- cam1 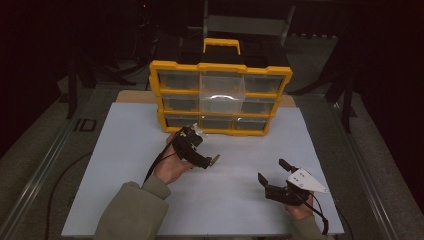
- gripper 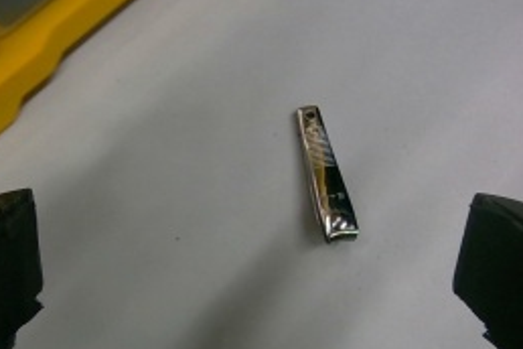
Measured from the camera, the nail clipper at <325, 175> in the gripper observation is 16 cm away.
